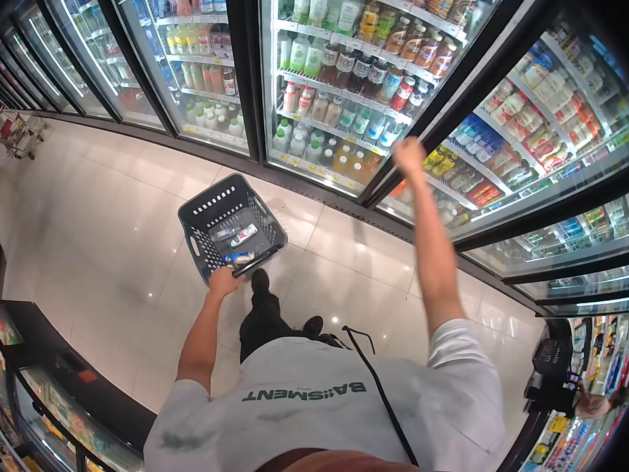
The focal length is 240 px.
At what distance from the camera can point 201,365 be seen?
41.2cm

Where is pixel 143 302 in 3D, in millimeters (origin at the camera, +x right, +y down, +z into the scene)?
(-1505, 581, 1681)

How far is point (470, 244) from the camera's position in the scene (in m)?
1.422

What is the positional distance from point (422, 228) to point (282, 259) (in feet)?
3.882

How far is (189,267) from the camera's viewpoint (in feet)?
4.514

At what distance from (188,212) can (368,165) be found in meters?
1.050

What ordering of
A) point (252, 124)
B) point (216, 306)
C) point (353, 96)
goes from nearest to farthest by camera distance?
point (216, 306) → point (353, 96) → point (252, 124)

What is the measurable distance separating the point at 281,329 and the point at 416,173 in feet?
1.995

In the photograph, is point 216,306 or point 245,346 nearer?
point 216,306

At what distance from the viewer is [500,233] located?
1221 mm

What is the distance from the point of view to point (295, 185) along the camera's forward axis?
1.611m

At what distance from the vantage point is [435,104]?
58.3cm

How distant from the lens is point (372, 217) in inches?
64.37

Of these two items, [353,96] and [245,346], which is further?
[353,96]

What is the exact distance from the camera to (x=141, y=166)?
153.9cm

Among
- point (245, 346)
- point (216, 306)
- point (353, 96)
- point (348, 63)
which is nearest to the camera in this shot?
point (216, 306)

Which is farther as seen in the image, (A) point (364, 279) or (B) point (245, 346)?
(A) point (364, 279)

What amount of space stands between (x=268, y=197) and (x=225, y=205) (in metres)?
0.407

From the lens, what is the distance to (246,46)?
57.1cm

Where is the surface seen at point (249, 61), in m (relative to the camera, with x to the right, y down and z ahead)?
(-0.201, -0.581, 0.626)

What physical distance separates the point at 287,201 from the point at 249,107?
2.847 feet

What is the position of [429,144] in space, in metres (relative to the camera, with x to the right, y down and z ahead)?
(0.393, -0.310, 0.709)

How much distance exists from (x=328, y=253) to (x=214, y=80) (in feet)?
4.192
